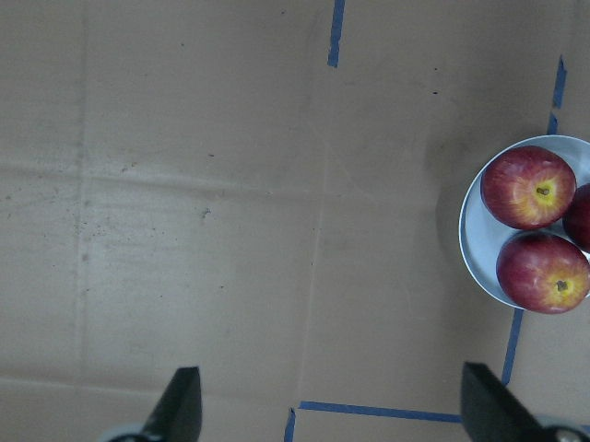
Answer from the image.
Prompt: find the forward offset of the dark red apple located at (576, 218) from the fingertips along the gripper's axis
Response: 0.265 metres

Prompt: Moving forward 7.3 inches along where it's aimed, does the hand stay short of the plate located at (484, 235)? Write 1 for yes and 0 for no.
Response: 1

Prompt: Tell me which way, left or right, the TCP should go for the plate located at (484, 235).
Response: Right

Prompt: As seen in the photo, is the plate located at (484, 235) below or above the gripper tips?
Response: Above

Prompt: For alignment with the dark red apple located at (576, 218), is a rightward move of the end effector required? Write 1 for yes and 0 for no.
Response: 1

